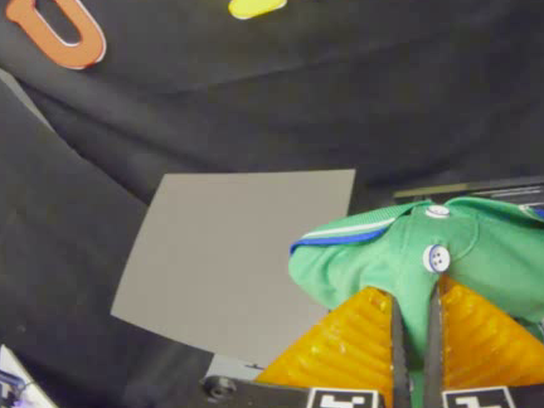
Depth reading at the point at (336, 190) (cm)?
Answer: 52.2 cm
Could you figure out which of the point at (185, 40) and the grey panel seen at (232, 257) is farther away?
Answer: the point at (185, 40)
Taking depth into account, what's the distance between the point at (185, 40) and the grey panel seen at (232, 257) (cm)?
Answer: 51.7 cm
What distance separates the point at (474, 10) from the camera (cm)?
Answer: 55.5 cm
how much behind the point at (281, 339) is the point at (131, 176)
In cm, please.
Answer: 86.7 cm
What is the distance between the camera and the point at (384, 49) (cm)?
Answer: 68.8 cm
